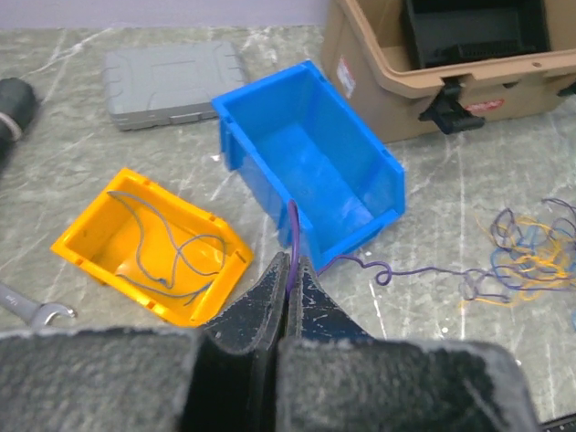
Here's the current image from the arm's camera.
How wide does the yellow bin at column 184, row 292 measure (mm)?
A grasp on the yellow bin at column 184, row 292 requires a jaw opening of about 117 mm.
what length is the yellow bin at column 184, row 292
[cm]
The span of the yellow bin at column 184, row 292 along its longest direction is 18.3 cm.
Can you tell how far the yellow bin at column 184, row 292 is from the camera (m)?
From where the picture was taken, the yellow bin at column 184, row 292 is about 0.484 m away.
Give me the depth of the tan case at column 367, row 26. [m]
The z-distance from the camera to the tan case at column 367, row 26 is 0.494 m.
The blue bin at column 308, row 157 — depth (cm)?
The camera is separated from the blue bin at column 308, row 157 by 59.8 cm.
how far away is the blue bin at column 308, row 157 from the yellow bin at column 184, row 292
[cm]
The distance separating the yellow bin at column 184, row 292 and the blue bin at column 308, row 157 is roughly 26.3 cm.
